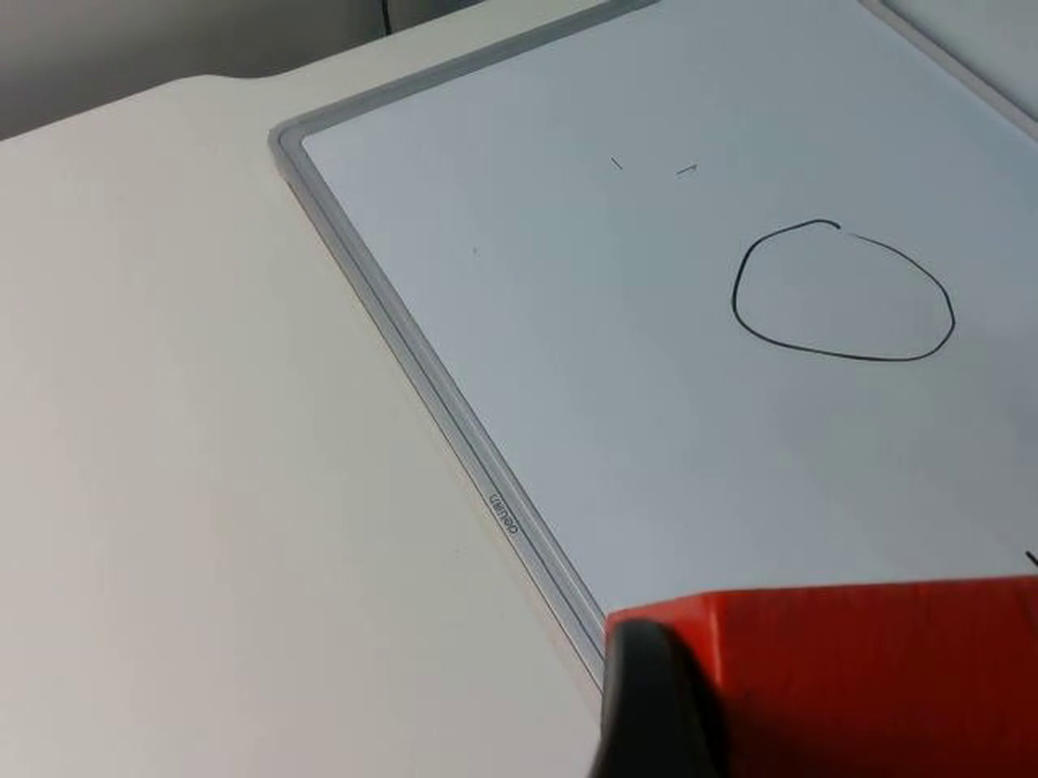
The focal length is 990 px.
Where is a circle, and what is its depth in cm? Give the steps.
Position in the image: (844, 292)
Edge pixels: (736, 272), (952, 308)
Span in pixels = sqrt((952 - 736)^2 + (308 - 272)^2) = 219 px
True span ≈ 10.7 cm
Depth = focal length * true span / span in pixels = 990 * 10.7 / 219 = 48.4 cm
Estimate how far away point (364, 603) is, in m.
0.42
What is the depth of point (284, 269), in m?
0.53
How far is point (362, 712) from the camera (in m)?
0.40
